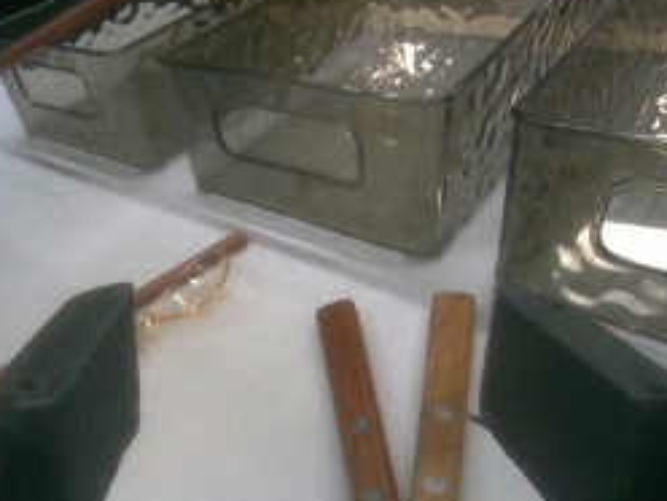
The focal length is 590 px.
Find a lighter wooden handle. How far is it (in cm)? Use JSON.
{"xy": [437, 464], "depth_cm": 17.5}
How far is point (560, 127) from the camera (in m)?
0.18
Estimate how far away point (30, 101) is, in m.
0.40
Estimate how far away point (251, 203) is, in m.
0.31
